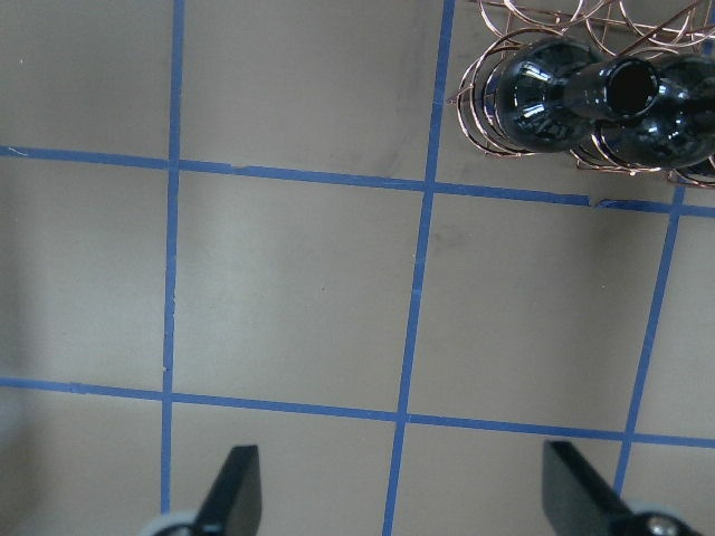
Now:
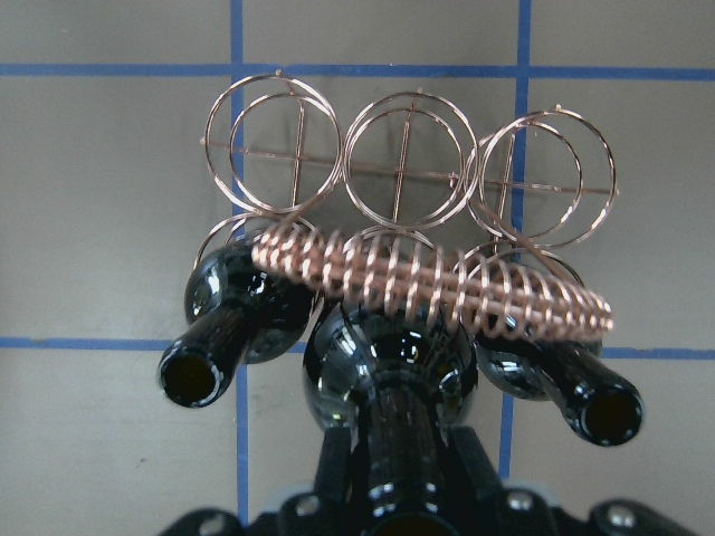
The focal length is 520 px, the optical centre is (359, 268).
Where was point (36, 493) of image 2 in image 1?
[218, 314]
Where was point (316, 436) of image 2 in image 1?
[487, 276]
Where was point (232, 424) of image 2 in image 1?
[411, 260]
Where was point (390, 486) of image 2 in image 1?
moved
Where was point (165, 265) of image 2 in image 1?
[368, 102]
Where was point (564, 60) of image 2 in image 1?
out of view
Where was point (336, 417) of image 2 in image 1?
moved
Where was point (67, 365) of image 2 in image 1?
[263, 193]
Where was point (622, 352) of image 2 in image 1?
out of view
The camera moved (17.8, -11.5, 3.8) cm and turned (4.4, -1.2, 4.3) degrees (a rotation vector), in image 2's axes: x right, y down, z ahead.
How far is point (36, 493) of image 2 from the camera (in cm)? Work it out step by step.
Match in image 1: (218, 314)
Lens distortion: small
Corrected for the turn = (218, 314) rotated by (-4.4, 1.2, -4.3) degrees = (234, 364)
Disparity in x = 234 - 36 = 198 px
Pixels from centre = 234 - 359 = -125 px
Depth = (focal length * move right - pixels from centre * move ahead) / disparity = (520 * 17.8 - (-125) * 3.8) / 198 = (9256 - (-475)) / 198 = 9731 / 198 = 49.1 cm
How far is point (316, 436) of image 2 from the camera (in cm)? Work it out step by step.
Match in image 1: (487, 276)
Lens distortion: small
Corrected for the turn = (487, 276) rotated by (-4.4, 1.2, -4.3) degrees = (501, 306)
Disparity in x = 501 - 316 = 185 px
Pixels from centre = 501 - 359 = 142 px
Depth = (focal length * move right - pixels from centre * move ahead) / disparity = (520 * 17.8 - 142 * 3.8) / 185 = (9256 - 539.6) / 185 = 8716.4 / 185 = 47.1 cm
